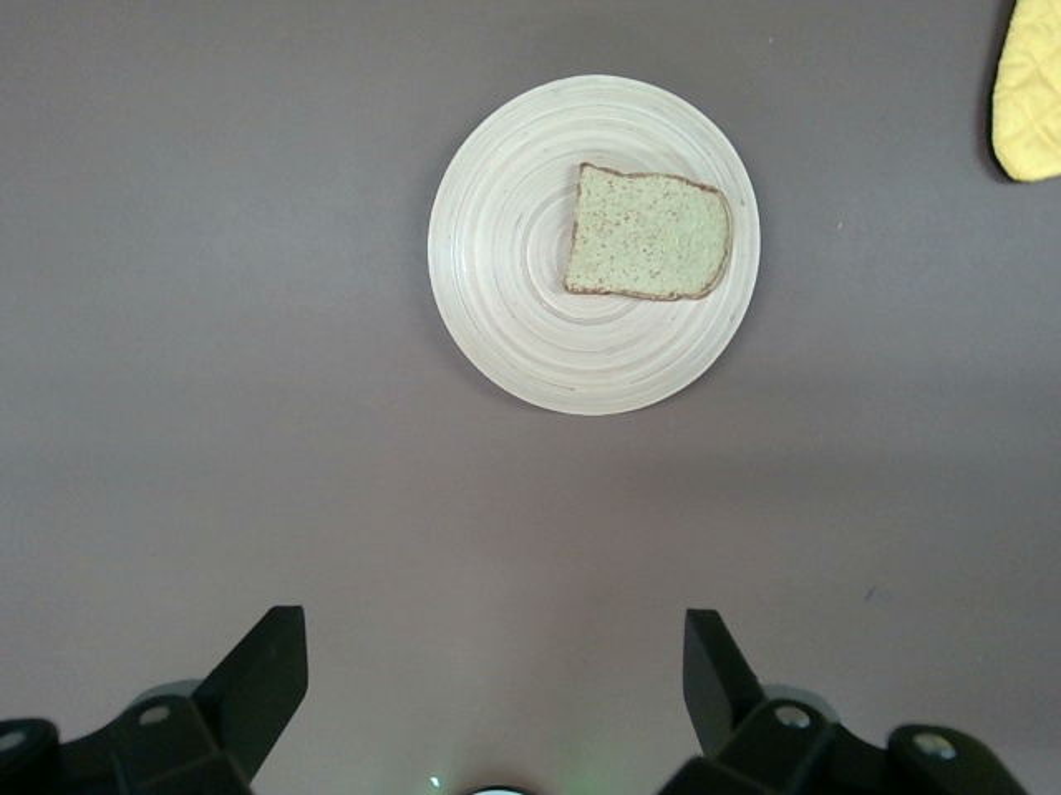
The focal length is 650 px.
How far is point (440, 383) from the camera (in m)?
0.652
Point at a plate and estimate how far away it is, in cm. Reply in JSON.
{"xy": [572, 355], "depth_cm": 61.9}
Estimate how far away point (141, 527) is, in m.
0.686
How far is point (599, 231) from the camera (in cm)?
58.9
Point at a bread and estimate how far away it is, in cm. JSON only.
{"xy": [654, 232], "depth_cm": 58.0}
